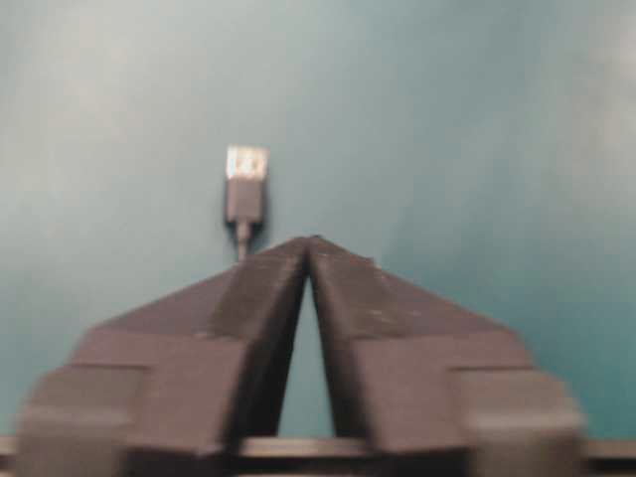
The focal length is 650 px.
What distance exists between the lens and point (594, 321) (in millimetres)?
202

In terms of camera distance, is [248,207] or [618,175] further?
[618,175]

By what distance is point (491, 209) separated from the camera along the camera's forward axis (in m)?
0.223

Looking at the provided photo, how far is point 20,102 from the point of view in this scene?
0.233 meters

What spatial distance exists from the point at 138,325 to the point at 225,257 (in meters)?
0.119

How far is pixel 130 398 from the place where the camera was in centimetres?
7.2

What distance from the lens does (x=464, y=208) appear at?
222 mm

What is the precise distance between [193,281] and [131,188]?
4.2 centimetres

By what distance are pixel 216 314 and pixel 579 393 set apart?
0.137 m

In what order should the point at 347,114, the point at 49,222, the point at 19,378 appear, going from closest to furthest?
the point at 19,378
the point at 49,222
the point at 347,114

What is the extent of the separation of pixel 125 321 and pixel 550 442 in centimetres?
5.7

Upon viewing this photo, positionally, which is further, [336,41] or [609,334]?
[336,41]

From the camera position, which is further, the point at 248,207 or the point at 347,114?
the point at 347,114

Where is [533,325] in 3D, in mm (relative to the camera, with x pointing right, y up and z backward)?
(68, -25, -201)

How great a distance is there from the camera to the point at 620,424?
185mm

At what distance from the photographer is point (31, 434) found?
0.068 meters

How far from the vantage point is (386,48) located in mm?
257

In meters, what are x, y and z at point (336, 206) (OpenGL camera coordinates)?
(0.008, 0.014, -0.220)

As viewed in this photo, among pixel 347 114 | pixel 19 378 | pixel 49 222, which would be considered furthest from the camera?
pixel 347 114

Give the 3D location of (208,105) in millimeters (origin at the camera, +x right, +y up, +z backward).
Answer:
(-39, 52, -237)

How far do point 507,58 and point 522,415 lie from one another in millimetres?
218

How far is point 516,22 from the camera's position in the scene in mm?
270
